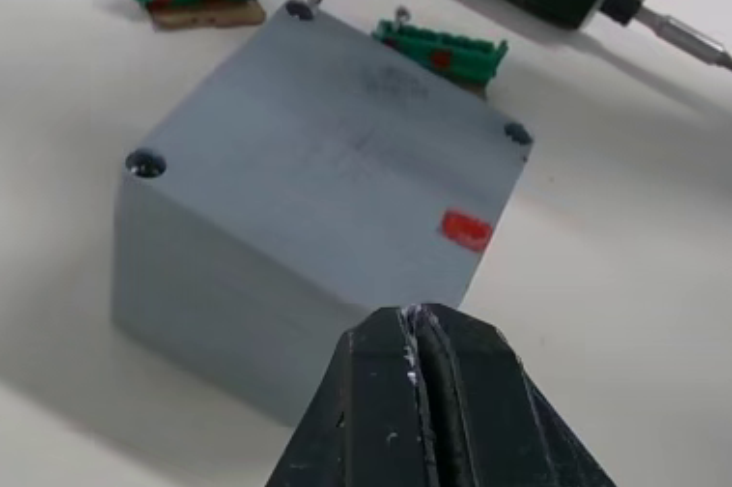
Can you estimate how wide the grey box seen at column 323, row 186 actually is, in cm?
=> 6.9 centimetres
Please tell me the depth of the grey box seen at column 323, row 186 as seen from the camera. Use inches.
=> 6.2 inches
